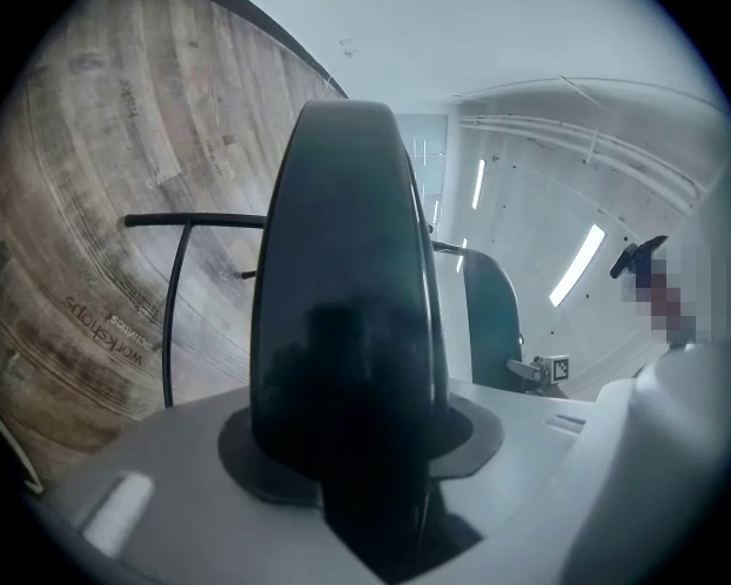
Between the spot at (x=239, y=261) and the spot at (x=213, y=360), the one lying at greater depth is the spot at (x=239, y=261).
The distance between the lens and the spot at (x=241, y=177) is 42.4 cm.
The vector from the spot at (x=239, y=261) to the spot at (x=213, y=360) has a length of 30.6 cm.
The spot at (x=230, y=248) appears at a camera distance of 44.3 cm.
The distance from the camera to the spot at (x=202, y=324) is 35.8 cm.
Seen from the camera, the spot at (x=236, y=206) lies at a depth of 43.6 cm.
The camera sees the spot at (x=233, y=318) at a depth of 47.3 cm.
